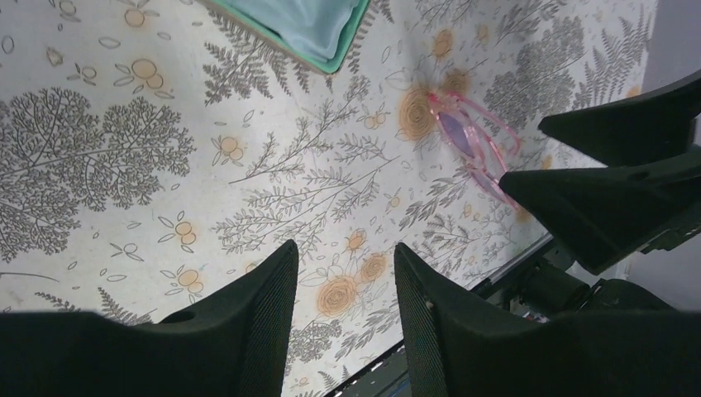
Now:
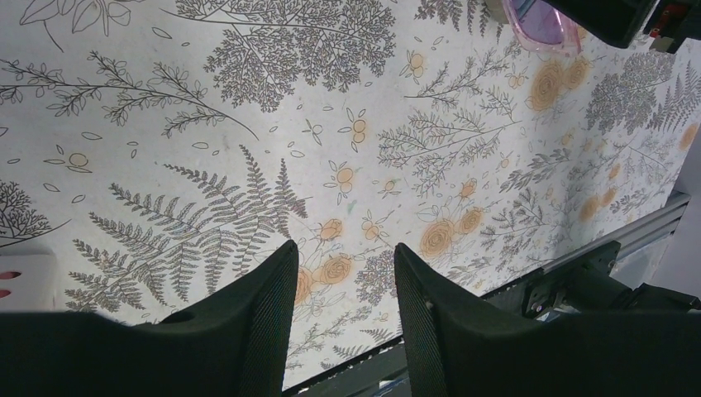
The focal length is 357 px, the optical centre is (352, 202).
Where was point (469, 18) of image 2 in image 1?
[280, 81]
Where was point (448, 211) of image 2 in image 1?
[339, 268]
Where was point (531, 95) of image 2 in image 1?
[401, 128]
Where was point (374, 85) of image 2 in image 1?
[184, 185]
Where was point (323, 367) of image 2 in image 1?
out of view
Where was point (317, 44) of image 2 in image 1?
[86, 171]
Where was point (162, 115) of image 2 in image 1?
out of view
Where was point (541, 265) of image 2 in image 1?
[485, 277]
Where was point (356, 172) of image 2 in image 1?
[202, 270]
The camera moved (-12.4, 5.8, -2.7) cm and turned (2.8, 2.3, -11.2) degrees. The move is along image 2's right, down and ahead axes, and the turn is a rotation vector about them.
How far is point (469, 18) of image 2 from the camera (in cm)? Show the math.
Same point in image 1: (280, 81)
Lens distortion: small
Without the rotation = (280, 81) rotated by (-2.8, -2.3, 11.2) degrees = (289, 86)
Shift in x = 289 - 469 = -180 px
Pixels from centre = 289 - 352 = -63 px
Depth = (focal length * move right - pixels from centre * move ahead) / shift = (357 * (-12.4) - (-63) * (-2.7)) / (-180) = (-4426.8 - 170.1) / (-180) = -4596.9 / (-180) = 25.5 cm
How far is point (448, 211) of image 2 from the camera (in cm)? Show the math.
Same point in image 1: (339, 268)
Lens distortion: small
Without the rotation = (339, 268) rotated by (-2.8, -2.3, 11.2) degrees = (310, 281)
Shift in x = 310 - 448 = -138 px
Pixels from centre = 310 - 352 = -42 px
Depth = (focal length * move right - pixels from centre * move ahead) / shift = (357 * (-12.4) - (-42) * (-2.7)) / (-138) = (-4426.8 - 113.4) / (-138) = -4540.2 / (-138) = 32.9 cm
